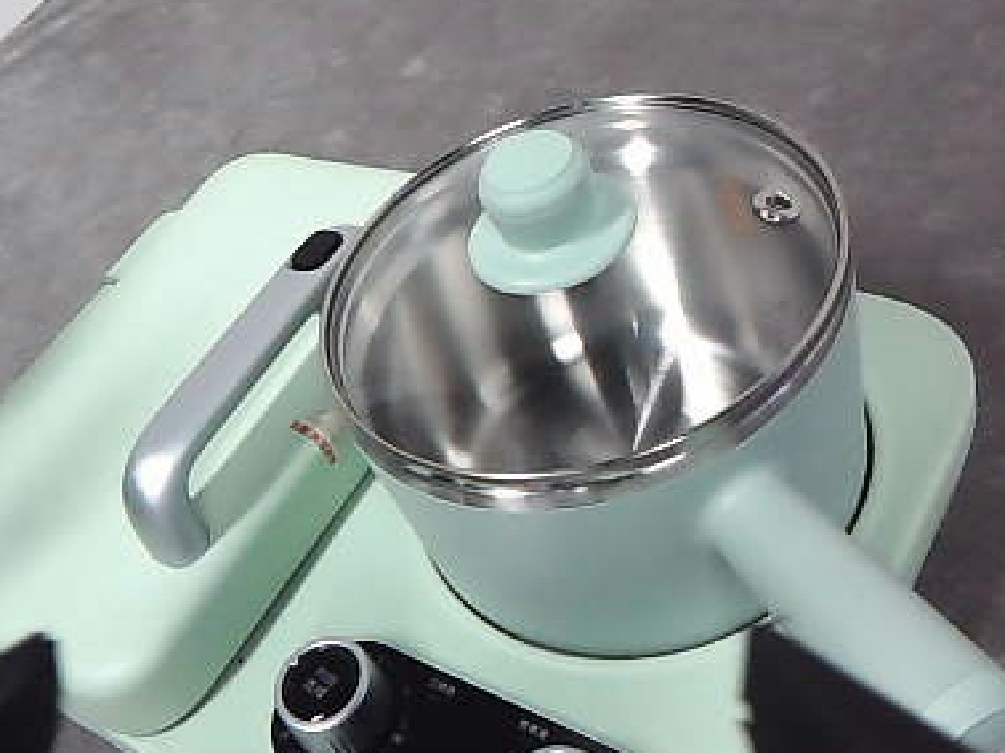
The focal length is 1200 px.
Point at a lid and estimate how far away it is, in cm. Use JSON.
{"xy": [591, 299], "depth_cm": 32.8}
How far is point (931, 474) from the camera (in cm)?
36.9
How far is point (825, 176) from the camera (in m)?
0.339
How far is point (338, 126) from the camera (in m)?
0.715
